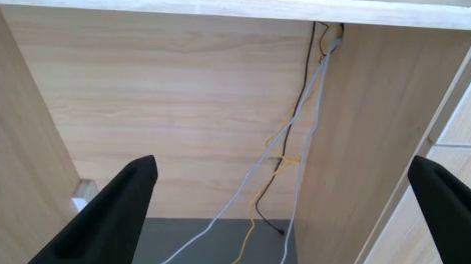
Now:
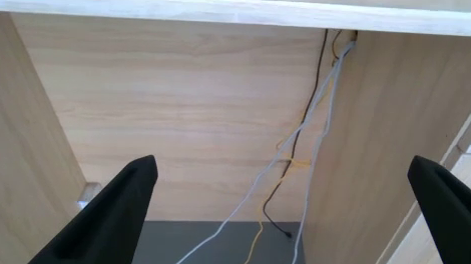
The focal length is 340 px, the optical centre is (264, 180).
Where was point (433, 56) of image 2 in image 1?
[409, 50]
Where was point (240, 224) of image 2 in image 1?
[231, 221]
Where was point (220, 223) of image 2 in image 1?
[211, 220]
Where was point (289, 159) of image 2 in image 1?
[280, 156]
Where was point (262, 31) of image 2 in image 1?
[250, 28]
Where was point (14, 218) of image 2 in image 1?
[5, 212]
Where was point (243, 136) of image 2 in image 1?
[234, 133]
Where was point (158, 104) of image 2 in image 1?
[150, 101]
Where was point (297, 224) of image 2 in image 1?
[288, 221]
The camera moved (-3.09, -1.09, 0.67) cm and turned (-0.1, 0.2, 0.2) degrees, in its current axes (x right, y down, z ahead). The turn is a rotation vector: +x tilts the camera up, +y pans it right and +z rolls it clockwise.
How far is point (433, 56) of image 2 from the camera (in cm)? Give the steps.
In image 1: (409, 50)
Lens distortion: small
With the camera's turn undone = (409, 50) rotated by (0.1, -0.2, -0.2) degrees = (407, 49)
Shift in x = 407 − 433 = -26 px
Pixels from centre = 407 − 264 = 143 px
Depth = (focal length × move right − pixels from centre × move ahead) ÷ shift = (340 × (-3.09) − 143 × 0.67) ÷ (-26) = (-1050.6 − 95.81) ÷ (-26) = -1146.41 ÷ (-26) = 44.1 cm
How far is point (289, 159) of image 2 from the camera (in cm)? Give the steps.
In image 1: (280, 156)
Lens distortion: small
With the camera's turn undone = (280, 156) rotated by (0.1, -0.2, -0.2) degrees = (279, 155)
Shift in x = 279 − 289 = -10 px
Pixels from centre = 279 − 264 = 15 px
Depth = (focal length × move right − pixels from centre × move ahead) ÷ shift = (340 × (-3.09) − 15 × 0.67) ÷ (-10) = (-1050.6 − 10.05) ÷ (-10) = -1060.65 ÷ (-10) = 106.1 cm
